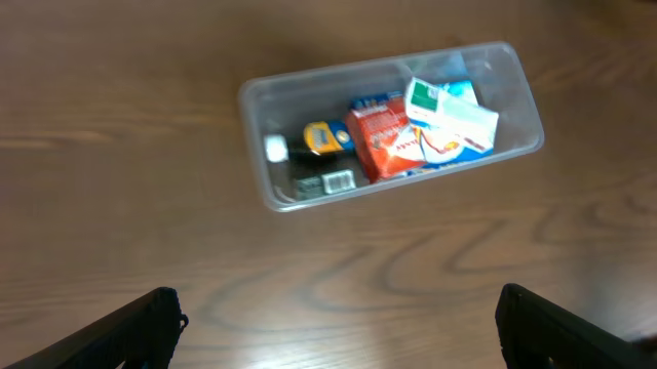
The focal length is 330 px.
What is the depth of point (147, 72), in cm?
41.4
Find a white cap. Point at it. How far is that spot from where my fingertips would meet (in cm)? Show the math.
Where the fingertips would meet: at (329, 303), depth ≈ 9.5 cm
White cap: at (274, 139), depth ≈ 39.2 cm
Forward = object depth − fingertip depth = 39.2 − 9.5 = 29.7 cm
Right of the fingertips ≈ -6.8 cm
Down from the fingertips ≈ -8.7 cm
Total distance = √(forward² + right² + down²) = √(29.7² + (-6.8)² + (-8.7)²) = 31.7 cm
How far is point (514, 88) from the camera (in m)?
0.392
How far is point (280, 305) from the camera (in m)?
0.393
